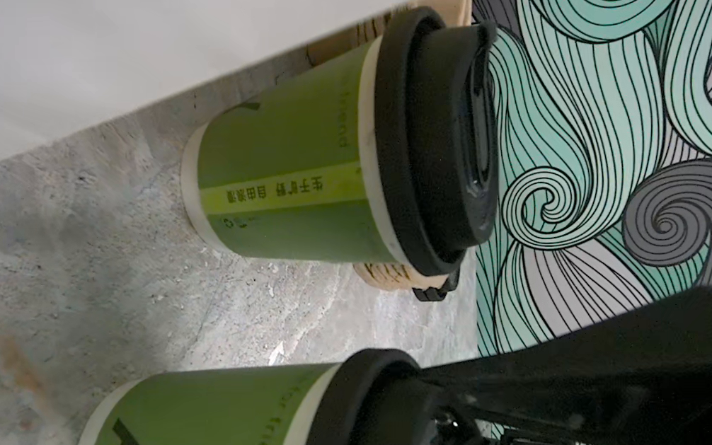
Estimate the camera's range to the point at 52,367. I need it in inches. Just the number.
5.8
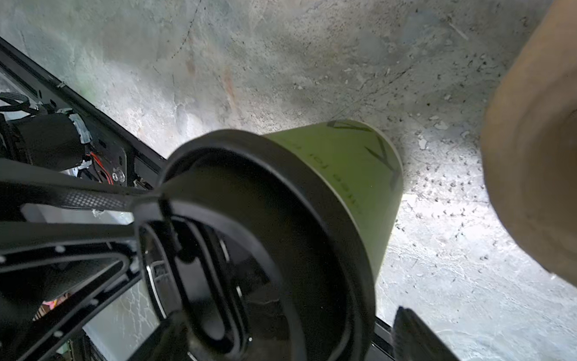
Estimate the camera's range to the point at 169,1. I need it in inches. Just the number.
8.8
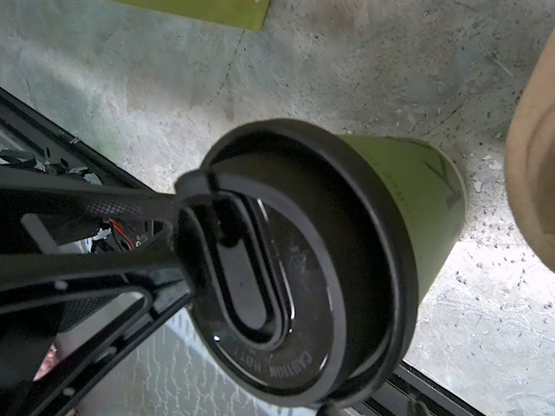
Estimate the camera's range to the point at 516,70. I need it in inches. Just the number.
5.8
